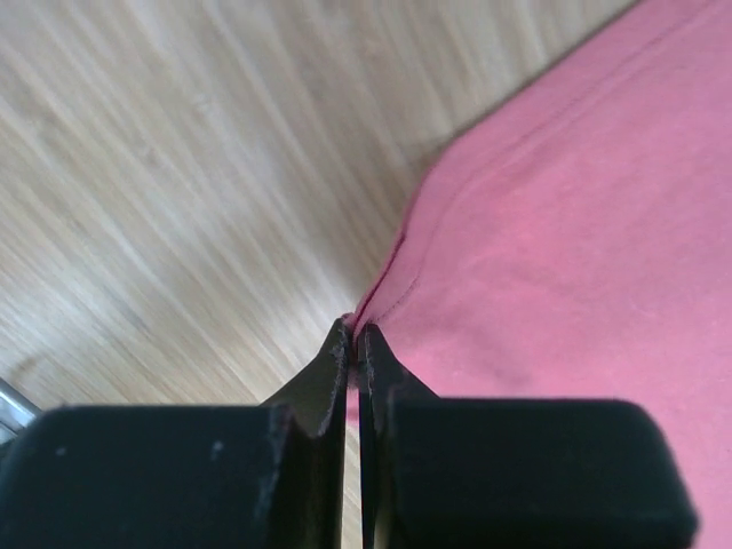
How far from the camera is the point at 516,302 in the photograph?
0.668ft

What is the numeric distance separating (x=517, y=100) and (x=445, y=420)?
0.528ft

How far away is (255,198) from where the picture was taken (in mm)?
180

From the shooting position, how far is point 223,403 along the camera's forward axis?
0.755ft

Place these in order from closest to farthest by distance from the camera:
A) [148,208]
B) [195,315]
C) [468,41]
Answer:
[468,41], [148,208], [195,315]

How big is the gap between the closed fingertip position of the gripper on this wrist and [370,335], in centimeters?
1.9

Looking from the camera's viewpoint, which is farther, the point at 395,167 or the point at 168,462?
the point at 395,167

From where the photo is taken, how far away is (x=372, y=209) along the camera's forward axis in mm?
184

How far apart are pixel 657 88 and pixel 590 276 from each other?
79 mm

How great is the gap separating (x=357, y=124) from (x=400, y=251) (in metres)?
0.05

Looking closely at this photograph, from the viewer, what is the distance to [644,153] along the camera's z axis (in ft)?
0.58

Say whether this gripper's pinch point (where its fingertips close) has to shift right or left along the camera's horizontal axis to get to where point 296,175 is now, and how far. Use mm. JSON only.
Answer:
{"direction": "left", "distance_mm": 24}

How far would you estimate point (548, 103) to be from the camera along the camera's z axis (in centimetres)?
16.7

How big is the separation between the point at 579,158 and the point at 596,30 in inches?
1.77

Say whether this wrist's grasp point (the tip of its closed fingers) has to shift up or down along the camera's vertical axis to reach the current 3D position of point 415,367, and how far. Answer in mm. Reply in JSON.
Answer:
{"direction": "down", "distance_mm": 25}

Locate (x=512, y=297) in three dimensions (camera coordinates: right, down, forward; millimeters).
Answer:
(66, 9, 202)

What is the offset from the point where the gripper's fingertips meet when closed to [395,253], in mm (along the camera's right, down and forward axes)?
(15, -28, 41)

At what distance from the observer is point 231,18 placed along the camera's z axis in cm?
15.0

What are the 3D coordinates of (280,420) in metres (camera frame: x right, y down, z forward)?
(-0.007, 0.011, 0.034)

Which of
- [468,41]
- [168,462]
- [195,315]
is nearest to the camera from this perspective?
[168,462]

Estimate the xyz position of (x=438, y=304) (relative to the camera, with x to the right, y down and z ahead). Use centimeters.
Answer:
(3.2, 1.2, 20.0)

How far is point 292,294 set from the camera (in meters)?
0.20

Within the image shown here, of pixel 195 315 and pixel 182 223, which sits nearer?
pixel 182 223

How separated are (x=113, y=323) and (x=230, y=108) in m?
0.11

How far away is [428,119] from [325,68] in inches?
1.65

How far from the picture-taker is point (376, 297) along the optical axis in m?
0.19

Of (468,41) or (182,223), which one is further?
(182,223)
